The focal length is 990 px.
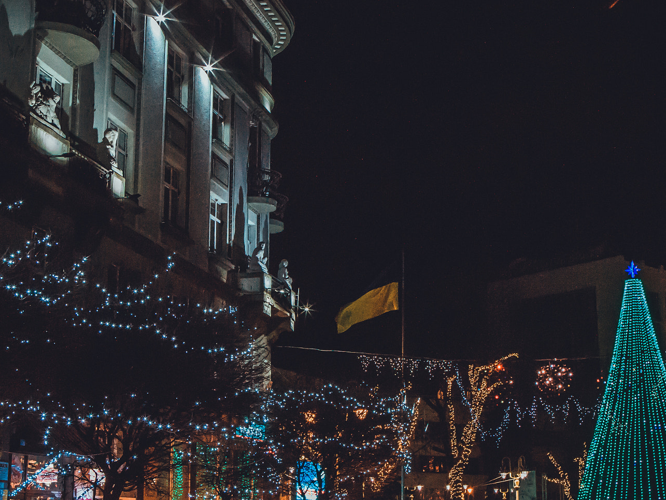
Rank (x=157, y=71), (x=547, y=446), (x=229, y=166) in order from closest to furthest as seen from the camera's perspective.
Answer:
(x=157, y=71)
(x=229, y=166)
(x=547, y=446)

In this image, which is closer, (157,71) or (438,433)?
(157,71)

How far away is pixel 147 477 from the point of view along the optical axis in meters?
21.9

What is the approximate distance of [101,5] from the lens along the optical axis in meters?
27.0

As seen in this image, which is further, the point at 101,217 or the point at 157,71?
the point at 157,71

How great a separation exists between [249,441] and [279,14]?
63.7ft

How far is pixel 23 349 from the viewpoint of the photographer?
1516 cm

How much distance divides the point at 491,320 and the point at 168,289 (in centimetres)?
5518

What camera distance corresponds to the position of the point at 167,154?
31752 millimetres

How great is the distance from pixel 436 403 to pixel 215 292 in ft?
97.7

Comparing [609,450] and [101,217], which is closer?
[101,217]

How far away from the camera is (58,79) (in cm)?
2652

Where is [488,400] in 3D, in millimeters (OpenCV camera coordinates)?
(9463, 9134, 60122)

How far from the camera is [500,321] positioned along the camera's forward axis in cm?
7676

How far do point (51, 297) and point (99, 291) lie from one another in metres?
4.71

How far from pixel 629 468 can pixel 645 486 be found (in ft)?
3.44

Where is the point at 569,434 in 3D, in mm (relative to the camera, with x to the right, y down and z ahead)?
(17262, 13459, 72060)

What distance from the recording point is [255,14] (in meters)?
40.3

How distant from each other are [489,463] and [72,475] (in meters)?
49.9

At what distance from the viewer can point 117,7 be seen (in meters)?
29.9

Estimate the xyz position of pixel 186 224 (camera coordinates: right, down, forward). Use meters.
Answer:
(-4.77, -0.83, 32.37)

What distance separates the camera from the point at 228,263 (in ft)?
116

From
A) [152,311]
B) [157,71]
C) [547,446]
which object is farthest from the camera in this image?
[547,446]
